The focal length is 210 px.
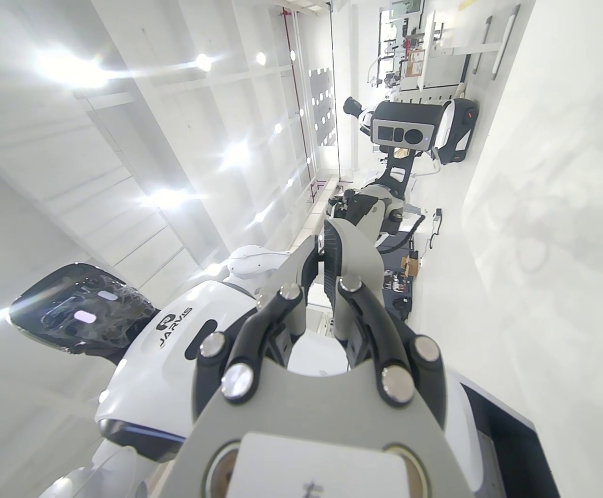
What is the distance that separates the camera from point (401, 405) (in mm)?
54

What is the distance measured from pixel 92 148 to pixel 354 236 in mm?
4299

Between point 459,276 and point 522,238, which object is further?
point 459,276

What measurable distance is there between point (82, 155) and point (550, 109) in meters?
4.35

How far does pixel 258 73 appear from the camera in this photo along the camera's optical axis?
4.77 metres

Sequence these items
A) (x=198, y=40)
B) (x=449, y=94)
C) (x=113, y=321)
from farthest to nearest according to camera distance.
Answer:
(x=198, y=40)
(x=449, y=94)
(x=113, y=321)

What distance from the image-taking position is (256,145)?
5.02 meters

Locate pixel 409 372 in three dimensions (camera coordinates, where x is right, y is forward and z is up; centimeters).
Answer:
(2.6, 6.2, -4.1)

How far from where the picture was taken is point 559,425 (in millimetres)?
200

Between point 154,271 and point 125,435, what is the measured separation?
4.32 metres

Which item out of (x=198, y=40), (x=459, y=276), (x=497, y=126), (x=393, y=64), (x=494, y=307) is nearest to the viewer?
(x=494, y=307)

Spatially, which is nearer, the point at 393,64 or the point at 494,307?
the point at 494,307

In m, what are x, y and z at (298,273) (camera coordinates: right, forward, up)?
(-0.010, 0.100, -0.019)

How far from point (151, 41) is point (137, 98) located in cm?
88.8

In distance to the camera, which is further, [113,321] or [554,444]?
[113,321]

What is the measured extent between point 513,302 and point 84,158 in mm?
4368

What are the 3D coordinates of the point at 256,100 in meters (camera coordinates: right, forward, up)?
(-1.465, 4.811, 3.051)

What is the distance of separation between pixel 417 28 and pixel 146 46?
16.978 feet

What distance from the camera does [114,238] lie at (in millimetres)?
3182

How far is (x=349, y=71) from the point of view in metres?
5.60

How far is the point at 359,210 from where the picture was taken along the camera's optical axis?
20.9 cm

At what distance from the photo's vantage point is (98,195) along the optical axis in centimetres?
296.2

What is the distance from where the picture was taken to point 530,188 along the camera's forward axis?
283 millimetres
